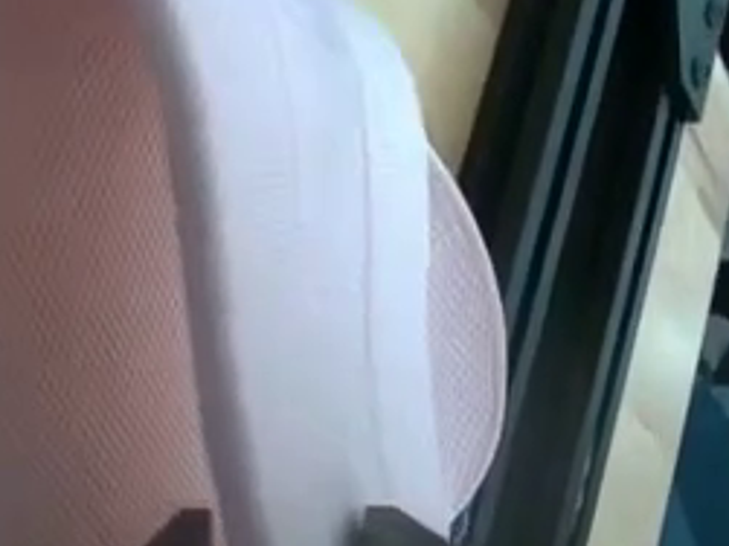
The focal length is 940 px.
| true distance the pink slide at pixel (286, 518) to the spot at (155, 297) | 37 mm |
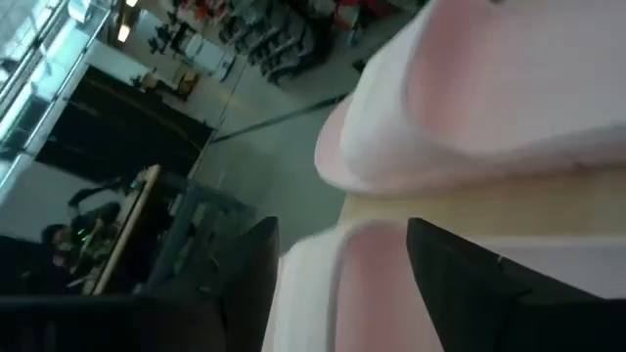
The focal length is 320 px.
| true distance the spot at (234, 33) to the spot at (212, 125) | 1920 mm |
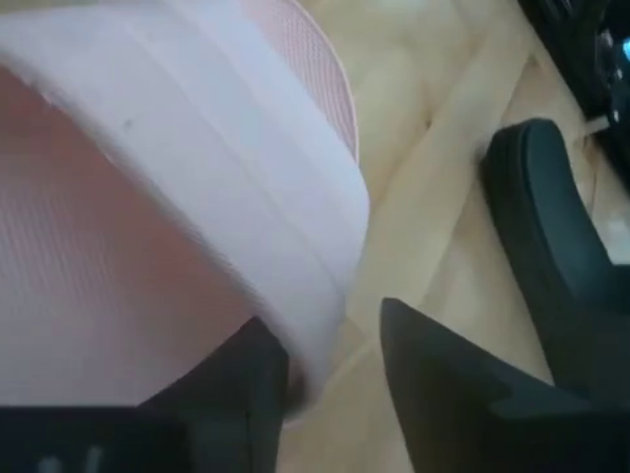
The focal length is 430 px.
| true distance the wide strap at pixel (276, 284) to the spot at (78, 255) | 60 mm |
